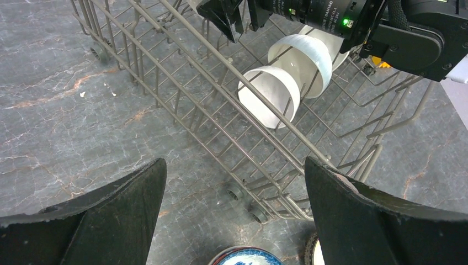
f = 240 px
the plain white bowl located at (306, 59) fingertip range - 31.5 centimeters
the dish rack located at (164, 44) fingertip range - 40.3 centimeters
